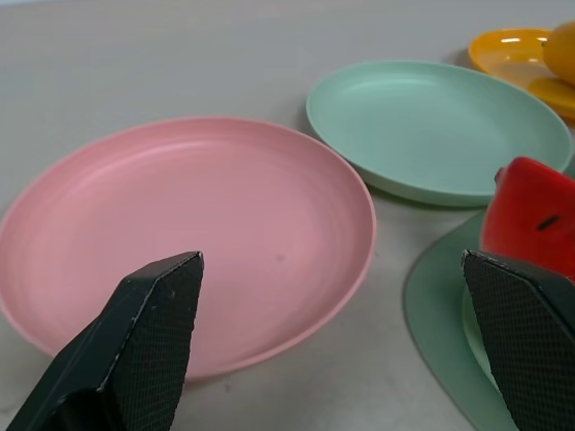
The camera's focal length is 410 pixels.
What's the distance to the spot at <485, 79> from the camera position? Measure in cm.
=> Around 35.1 cm.
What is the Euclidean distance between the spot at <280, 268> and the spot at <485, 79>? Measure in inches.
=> They're about 10.5 in apart.
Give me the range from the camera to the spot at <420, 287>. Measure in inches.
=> About 8.2 in.
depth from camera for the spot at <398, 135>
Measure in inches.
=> Roughly 12.3 in from the viewpoint.
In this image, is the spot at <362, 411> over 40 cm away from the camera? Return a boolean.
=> False
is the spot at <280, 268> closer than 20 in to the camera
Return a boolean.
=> True
